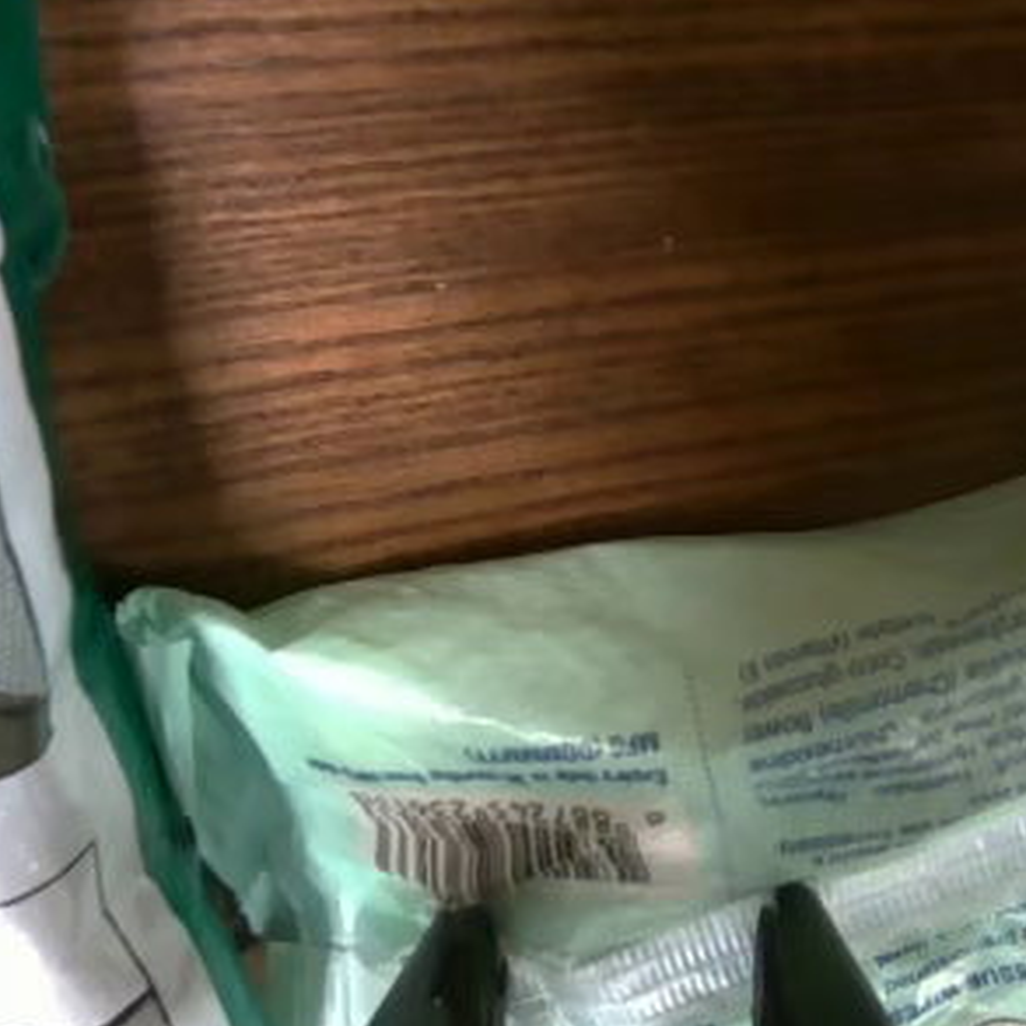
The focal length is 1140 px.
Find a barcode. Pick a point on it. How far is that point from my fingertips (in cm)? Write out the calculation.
Where the fingertips would meet: pixel (647, 954), depth ≈ 9.5 cm
Barcode: pixel (456, 845), depth ≈ 9.0 cm
Ahead = object depth − fingertip depth = 9.0 − 9.5 = -0.5 cm
Right of the fingertips ≈ -1.5 cm
Down from the fingertips ≈ -1.1 cm
Straight-line distance = √(ahead² + right² + down²) = √((-0.5)² + (-1.5)² + (-1.1)²) = 1.9 cm
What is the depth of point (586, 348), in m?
0.087
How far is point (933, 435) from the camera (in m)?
0.102
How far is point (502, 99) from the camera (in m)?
0.075
